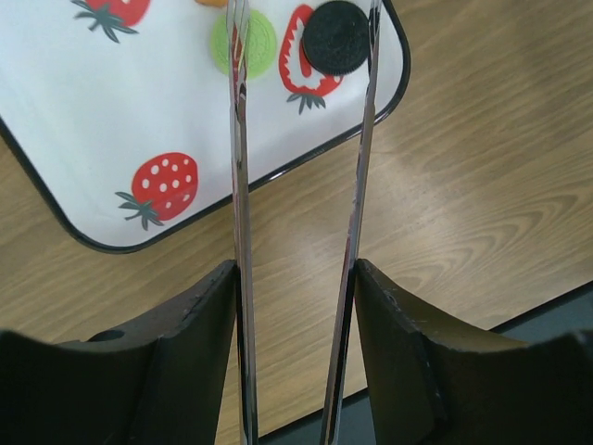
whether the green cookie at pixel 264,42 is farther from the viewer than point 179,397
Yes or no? Yes
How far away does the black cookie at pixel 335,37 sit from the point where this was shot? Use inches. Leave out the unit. 9.4
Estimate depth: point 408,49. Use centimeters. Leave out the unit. 23.8
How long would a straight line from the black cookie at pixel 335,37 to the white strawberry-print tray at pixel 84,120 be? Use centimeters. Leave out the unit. 18.1
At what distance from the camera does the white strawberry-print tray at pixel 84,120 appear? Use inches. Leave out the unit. 9.8
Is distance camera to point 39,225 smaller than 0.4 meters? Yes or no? Yes
